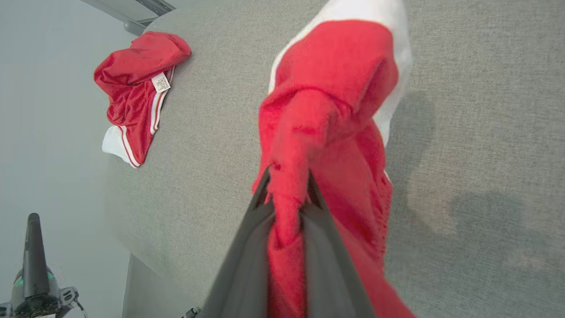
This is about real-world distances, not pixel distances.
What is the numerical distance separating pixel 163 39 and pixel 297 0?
0.258 meters

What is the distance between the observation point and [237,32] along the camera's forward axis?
0.381 meters

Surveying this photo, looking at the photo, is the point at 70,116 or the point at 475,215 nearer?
the point at 475,215

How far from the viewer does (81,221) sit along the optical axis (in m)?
0.829

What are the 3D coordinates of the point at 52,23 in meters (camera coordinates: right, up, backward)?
(-0.695, 0.410, -0.708)

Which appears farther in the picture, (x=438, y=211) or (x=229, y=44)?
(x=229, y=44)

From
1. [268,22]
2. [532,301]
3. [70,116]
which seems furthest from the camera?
[70,116]

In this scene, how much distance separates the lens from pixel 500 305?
191 millimetres

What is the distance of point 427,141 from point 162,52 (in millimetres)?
418

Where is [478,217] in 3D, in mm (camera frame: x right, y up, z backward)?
(156, -47, -203)

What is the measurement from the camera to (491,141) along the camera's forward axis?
0.204m

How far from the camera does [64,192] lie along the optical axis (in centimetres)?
78.2

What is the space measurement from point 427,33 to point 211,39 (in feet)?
1.041

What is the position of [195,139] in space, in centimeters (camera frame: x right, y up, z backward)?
(-13.3, 2.9, -38.7)

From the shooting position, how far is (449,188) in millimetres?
215

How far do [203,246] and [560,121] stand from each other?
40.0 centimetres

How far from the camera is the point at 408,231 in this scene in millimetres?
227

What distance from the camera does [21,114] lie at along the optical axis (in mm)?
674

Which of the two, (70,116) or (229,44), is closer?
(229,44)

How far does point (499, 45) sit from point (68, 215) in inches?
43.00

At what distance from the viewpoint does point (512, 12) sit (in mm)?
210

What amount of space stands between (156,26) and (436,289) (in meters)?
0.671

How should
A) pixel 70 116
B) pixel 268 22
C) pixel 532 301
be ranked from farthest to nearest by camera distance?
pixel 70 116
pixel 268 22
pixel 532 301
